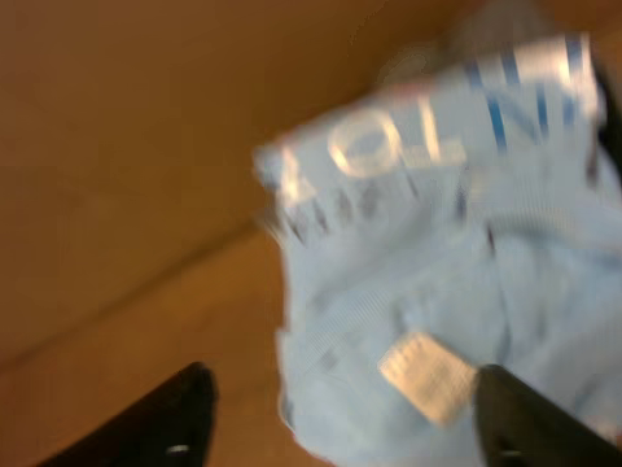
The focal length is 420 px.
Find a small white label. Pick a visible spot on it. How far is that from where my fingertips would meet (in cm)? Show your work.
Where the fingertips would meet: pixel (342, 386), depth ~ 9.5 cm
Small white label: pixel (426, 371), depth ~ 20.3 cm
Ahead = object depth - fingertip depth = 20.3 - 9.5 = 10.8 cm
Right of the fingertips ~ 4.1 cm
Down from the fingertips ~ 3.3 cm
Distance = sqrt(ahead**2 + right**2 + down**2) = sqrt(10.8**2 + 4.1**2 + 3.3**2) = 12.0 cm
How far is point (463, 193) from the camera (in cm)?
23.2
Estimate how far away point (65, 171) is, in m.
0.329
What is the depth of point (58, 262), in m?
0.426
